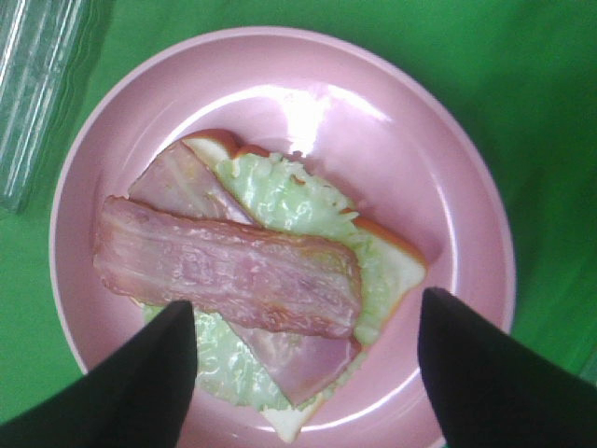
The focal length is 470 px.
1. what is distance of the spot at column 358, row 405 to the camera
22.7 centimetres
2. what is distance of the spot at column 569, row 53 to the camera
19.2 centimetres
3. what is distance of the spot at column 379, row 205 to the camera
21.3 centimetres
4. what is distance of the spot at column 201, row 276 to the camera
20.9 centimetres
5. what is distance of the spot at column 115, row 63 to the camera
23.6 centimetres
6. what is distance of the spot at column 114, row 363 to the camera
8.7 centimetres
